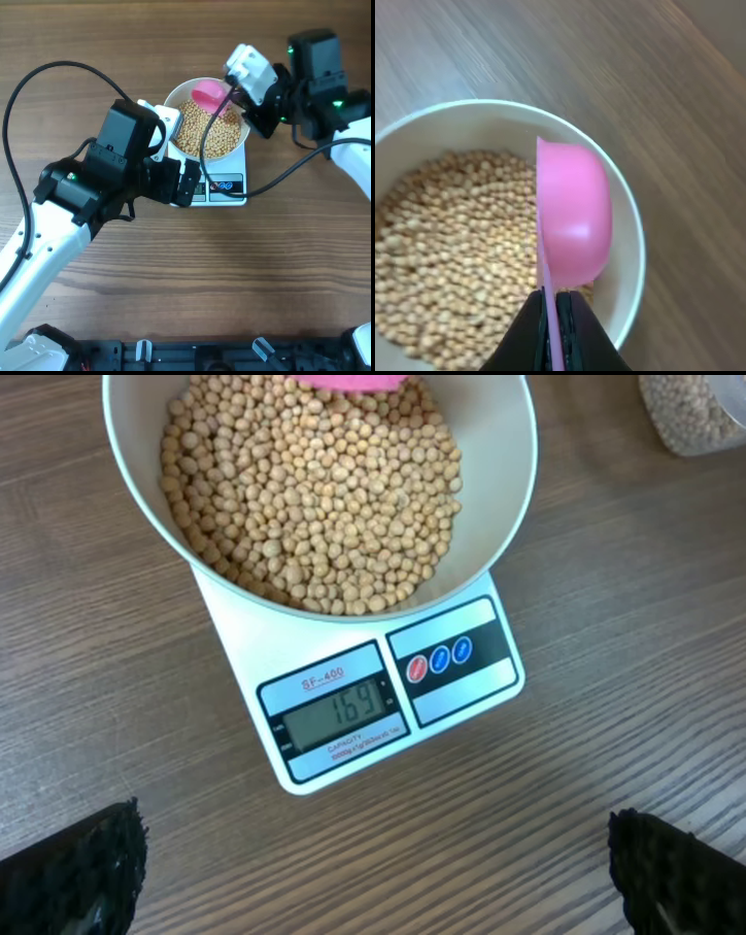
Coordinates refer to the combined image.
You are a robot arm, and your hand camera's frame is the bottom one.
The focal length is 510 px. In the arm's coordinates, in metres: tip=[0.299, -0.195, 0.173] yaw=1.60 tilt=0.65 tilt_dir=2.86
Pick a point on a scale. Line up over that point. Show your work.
Scale: pixel (470, 692)
Spot straight below the gripper: (312, 770)
Gap right in the picture ≈ 0.087 m
Gap up in the picture ≈ 0.041 m
Picture right, in the arm's axes = (cos(yaw), sin(yaw)) = (cos(1.60), sin(1.60)) = (-0.029, 1.000)
Picture up, in the arm's axes = (-sin(yaw), cos(yaw)) = (-1.000, -0.029)
Move = gap right × picture right + gap up × picture up = 0.087 × (-0.029, 1.000) + 0.041 × (-1.000, -0.029) = (-0.044, 0.086) m
Target = tip + move = (0.299, -0.195) + (-0.044, 0.086) = (0.255, -0.109) m
Length of the move = √((-0.044)² + 0.086²) = 0.097 m
Lined up already (within 0.02 m)? 0.097 ≥ 0.02, so no
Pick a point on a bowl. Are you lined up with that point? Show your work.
Bowl: pixel (508, 483)
Spot straight below the gripper: (312, 770)
Gap right in the picture ≈ 0.076 m
Gap up in the picture ≈ 0.128 m
Picture right, in the arm's axes = (cos(yaw), sin(yaw)) = (cos(1.60), sin(1.60)) = (-0.029, 1.000)
Picture up, in the arm's axes = (-sin(yaw), cos(yaw)) = (-1.000, -0.029)
Move = gap right × picture right + gap up × picture up = 0.076 × (-0.029, 1.000) + 0.128 × (-1.000, -0.029) = (-0.130, 0.072) m
Target = tip + move = (0.299, -0.195) + (-0.130, 0.072) = (0.169, -0.123) m
Length of the move = √((-0.130)² + 0.072²) = 0.149 m
Lined up (within 0.02 m)? 0.149 ≥ 0.02, so no
